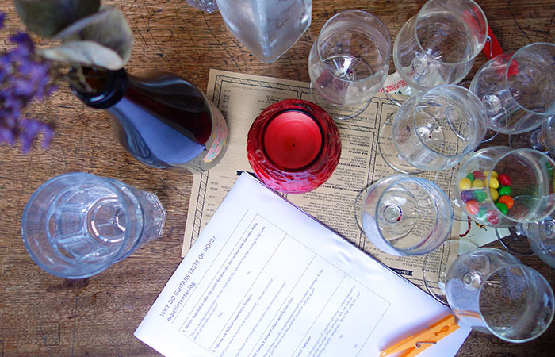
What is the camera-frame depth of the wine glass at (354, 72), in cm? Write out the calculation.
Opposite edges: (347, 10), (347, 119)
Real size parallel to the image plane ≈ 15.6 cm
Size in pixels = 119 − 10 = 109 px
Focal length ≈ 350 px
Distance from the camera = focal length × real size / size in pixels = 350 × 15.6 / 109 = 50.1 cm
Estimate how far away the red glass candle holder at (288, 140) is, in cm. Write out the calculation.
Opposite edges: (245, 146), (341, 146)
Real size parallel to the image plane ≈ 11.8 cm
Size in pixels = 341 − 245 = 96 px
Distance from the camera = focal length × real size / size in pixels = 350 × 11.8 / 96 = 43.0 cm
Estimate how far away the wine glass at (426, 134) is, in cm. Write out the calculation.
Opposite edges: (380, 130), (487, 130)
Real size parallel to the image plane ≈ 15.4 cm
Size in pixels = 487 − 380 = 107 px
Distance from the camera = focal length × real size / size in pixels = 350 × 15.4 / 107 = 50.4 cm
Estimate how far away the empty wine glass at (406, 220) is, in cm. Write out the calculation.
Opposite edges: (359, 214), (453, 214)
Real size parallel to the image plane ≈ 13.4 cm
Size in pixels = 453 − 359 = 94 px
Distance from the camera = focal length × real size / size in pixels = 350 × 13.4 / 94 = 49.9 cm
